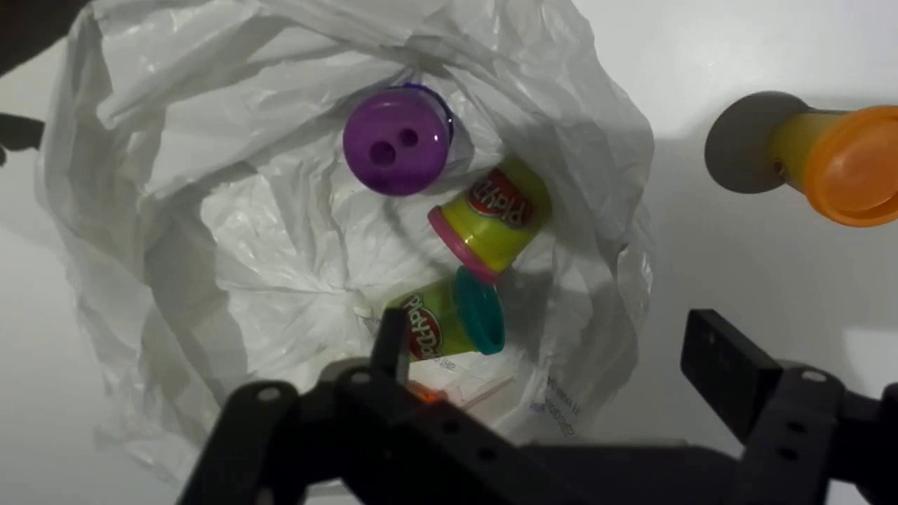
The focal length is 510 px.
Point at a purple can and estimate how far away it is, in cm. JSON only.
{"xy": [397, 144], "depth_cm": 21.8}
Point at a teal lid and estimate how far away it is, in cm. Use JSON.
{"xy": [482, 313], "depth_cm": 26.0}
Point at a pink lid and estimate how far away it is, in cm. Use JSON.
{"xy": [463, 248], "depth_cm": 24.4}
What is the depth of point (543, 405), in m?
0.272
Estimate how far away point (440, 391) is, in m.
0.329
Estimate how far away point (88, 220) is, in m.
0.237
